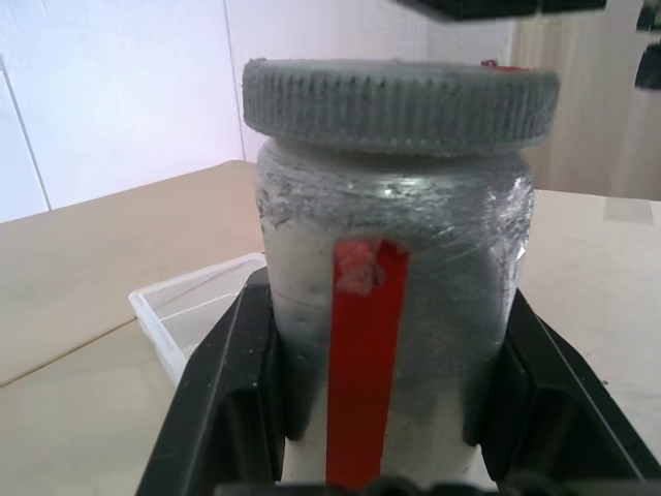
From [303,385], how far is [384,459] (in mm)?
19

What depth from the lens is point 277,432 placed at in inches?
2.63

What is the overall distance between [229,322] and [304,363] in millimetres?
15

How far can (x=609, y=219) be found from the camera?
18.08 inches

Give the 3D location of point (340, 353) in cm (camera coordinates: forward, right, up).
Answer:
(5.8, 0.1, -1.5)

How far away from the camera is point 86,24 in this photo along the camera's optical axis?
612 mm

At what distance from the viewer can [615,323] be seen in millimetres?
274

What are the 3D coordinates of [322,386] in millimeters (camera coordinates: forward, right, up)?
(66, -2, -22)

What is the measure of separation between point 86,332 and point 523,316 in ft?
1.049

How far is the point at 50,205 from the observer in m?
0.617

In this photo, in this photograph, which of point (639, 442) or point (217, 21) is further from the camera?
point (217, 21)

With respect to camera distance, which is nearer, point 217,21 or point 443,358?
point 443,358

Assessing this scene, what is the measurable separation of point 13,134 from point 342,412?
70.1cm

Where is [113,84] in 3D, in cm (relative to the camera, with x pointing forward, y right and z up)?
(66.0, -36.3, 27.6)

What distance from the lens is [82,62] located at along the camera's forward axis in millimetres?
617

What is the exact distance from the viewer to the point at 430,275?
0.057 metres

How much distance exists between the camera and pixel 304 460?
0.075 m

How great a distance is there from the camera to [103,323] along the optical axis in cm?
30.9

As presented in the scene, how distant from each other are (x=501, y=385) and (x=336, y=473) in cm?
3.1

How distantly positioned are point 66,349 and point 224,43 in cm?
72.8

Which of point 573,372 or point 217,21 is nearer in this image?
point 573,372
